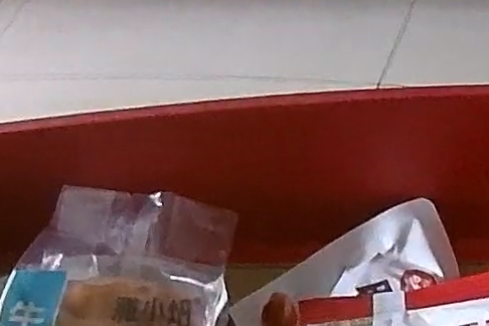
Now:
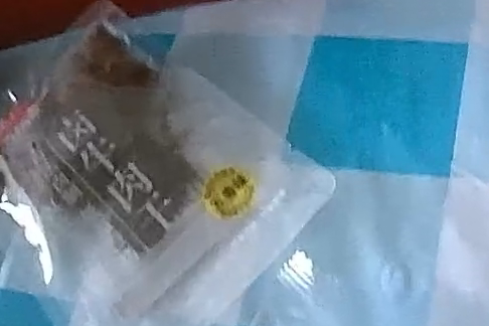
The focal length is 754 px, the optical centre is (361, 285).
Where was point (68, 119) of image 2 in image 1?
out of view
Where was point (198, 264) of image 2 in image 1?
out of view
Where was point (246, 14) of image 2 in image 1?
out of view
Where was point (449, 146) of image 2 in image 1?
out of view
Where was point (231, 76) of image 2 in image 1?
out of view
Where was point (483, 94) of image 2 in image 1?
out of view
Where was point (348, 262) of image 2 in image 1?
out of view
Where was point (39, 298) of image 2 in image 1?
out of view
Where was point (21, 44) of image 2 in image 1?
out of view
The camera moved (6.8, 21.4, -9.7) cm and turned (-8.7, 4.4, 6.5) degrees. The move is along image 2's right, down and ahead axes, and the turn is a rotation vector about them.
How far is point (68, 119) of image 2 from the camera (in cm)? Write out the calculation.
Match in image 1: out of view, so can't triangulate
Depth by eye ≈ 23.7 cm
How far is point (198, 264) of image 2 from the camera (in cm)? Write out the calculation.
Match in image 1: out of view, so can't triangulate
Depth by eye ≈ 22.8 cm
